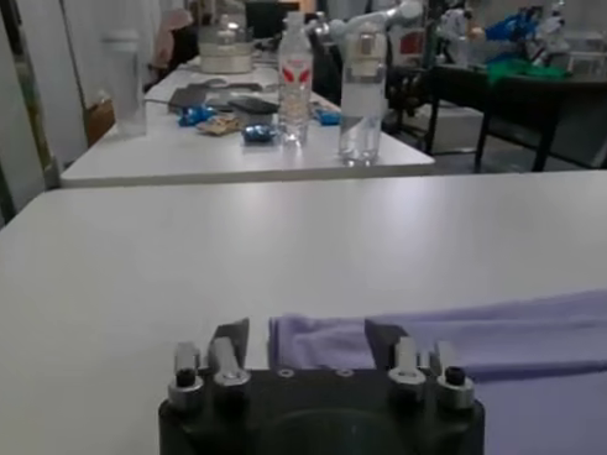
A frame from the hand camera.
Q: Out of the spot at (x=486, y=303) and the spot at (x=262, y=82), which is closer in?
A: spot at (x=486, y=303)
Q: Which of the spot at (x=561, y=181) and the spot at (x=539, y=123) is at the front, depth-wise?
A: spot at (x=561, y=181)
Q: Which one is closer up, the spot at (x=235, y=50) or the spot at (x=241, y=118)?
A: spot at (x=241, y=118)
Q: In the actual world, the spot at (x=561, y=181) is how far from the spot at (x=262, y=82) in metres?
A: 1.34
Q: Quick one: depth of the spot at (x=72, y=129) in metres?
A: 2.42
